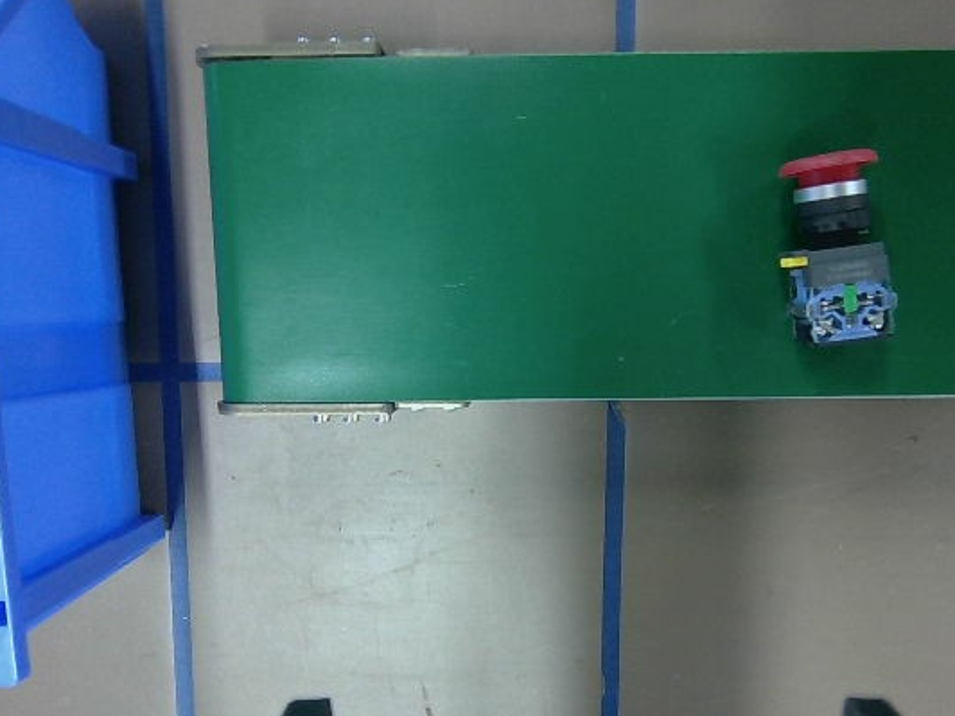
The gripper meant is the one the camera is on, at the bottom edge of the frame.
Reaching the red-capped button seen at <842, 165> means the fingers travel 11.9 centimetres right, 14.1 centimetres up and 21.4 centimetres forward.
